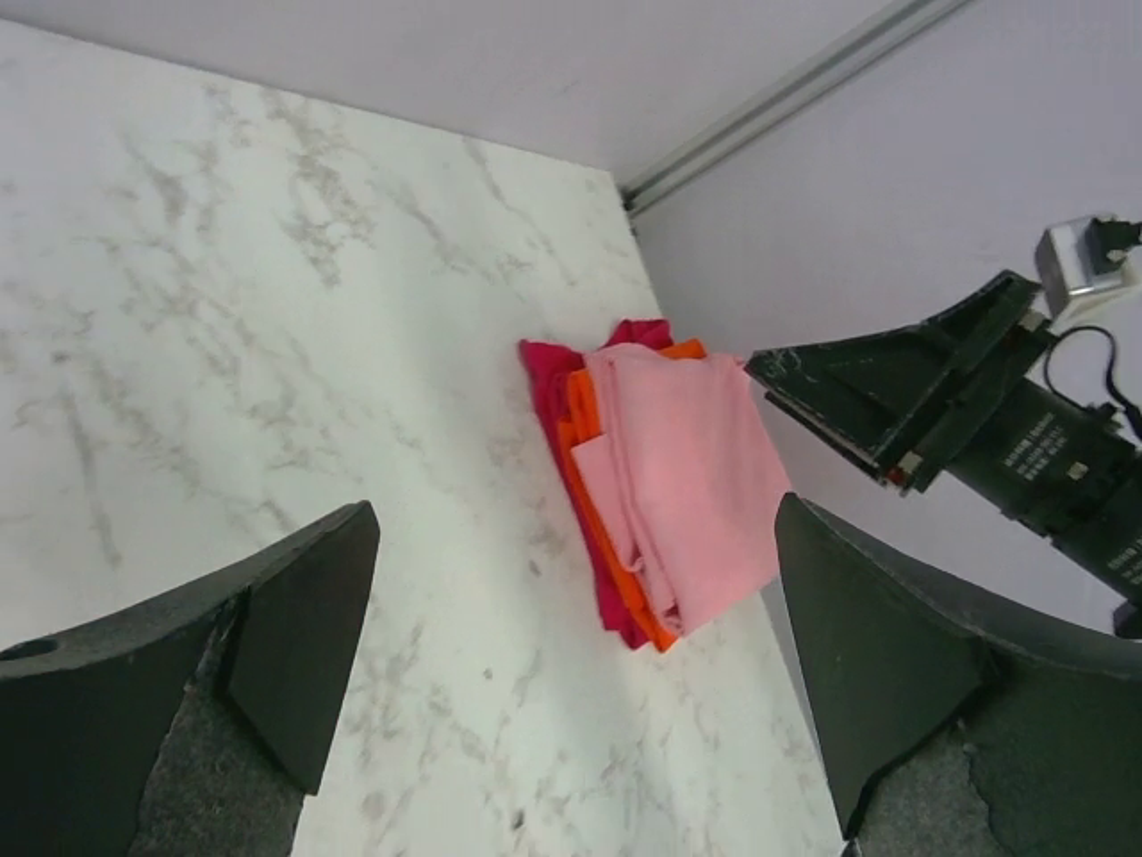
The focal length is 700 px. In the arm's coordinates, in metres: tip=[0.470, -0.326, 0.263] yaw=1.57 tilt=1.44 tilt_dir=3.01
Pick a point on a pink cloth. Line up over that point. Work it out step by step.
Pink cloth: pixel (687, 482)
Going straight down, the gripper lands at: (181, 668)
Gap right in the image ≈ 0.301 m
Gap up in the image ≈ 0.167 m
Image right, in the arm's axes = (cos(yaw), sin(yaw)) = (cos(1.57), sin(1.57)) = (0.001, 1.000)
Image up, in the arm's axes = (-sin(yaw), cos(yaw)) = (-1.000, 0.001)
Move = gap right × image right + gap up × image up = 0.301 × (0.001, 1.000) + 0.167 × (-1.000, 0.001) = (-0.167, 0.301) m
New position = tip + move = (0.470, -0.326) + (-0.167, 0.301) = (0.303, -0.025) m
Distance to move = √((-0.167)² + 0.301²) = 0.344 m
Lined up before moving (within 0.02 m)? 0.344 ≥ 0.02, so no
